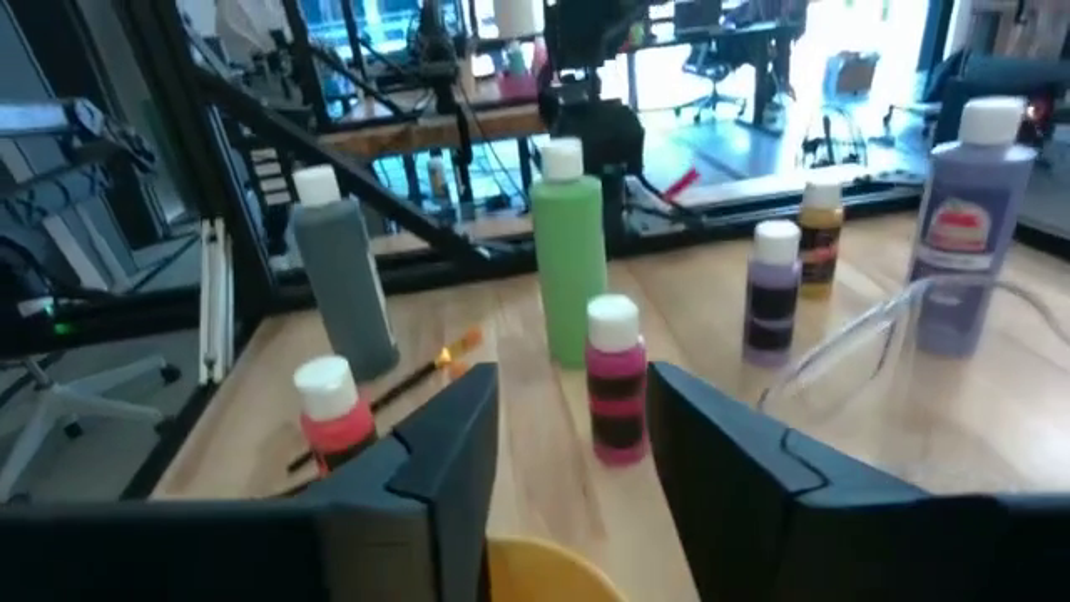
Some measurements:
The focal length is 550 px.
Turn the image a quarter turn counterclockwise. Which of the green bottle near (569,251) or the red bottle near (330,410) would then be further left?
(A) the green bottle
(B) the red bottle
Answer:
A
Suppose the red bottle near (330,410) gets nudged to the left in the picture; would it end up more centred?
(A) yes
(B) no
Answer:
B
If the pink bottle near (616,377) and the red bottle near (330,410) traded places, would the pink bottle near (616,377) end up to the left or right of the red bottle near (330,410)?
(A) left
(B) right
Answer:
A
Cropping in from just one edge, from which edge, bottom or top, would the pink bottle near (616,377) survive longer than the grey bottle near (343,278)?
(A) top
(B) bottom
Answer:
A
If someone accidentally deleted half the image and the grey bottle near (343,278) survived, which half went, right or left?
(A) left
(B) right
Answer:
B
Suppose a depth-based mist overlay is applied to the picture. Which of the red bottle near (330,410) or the grey bottle near (343,278) would be hidden more by the mist?
(A) the red bottle
(B) the grey bottle
Answer:
B
